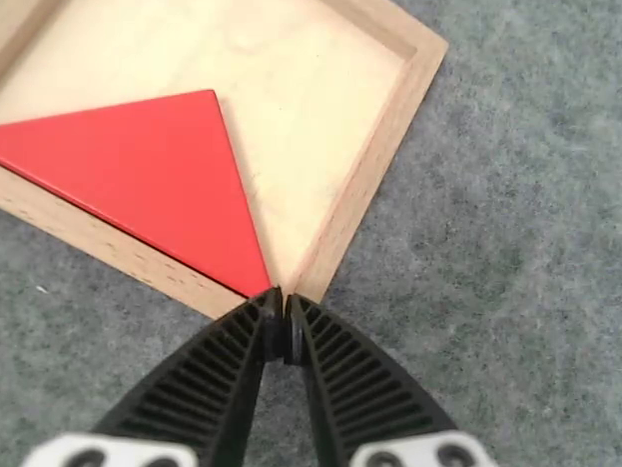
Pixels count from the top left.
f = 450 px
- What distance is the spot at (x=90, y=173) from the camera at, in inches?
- 4.9 in
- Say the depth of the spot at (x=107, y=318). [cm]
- 13.1 cm
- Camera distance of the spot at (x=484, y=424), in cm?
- 15.8 cm
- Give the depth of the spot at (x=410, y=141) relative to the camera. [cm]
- 16.5 cm
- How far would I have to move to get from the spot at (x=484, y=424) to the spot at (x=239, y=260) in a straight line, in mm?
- 101 mm
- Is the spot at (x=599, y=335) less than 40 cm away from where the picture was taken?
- Yes
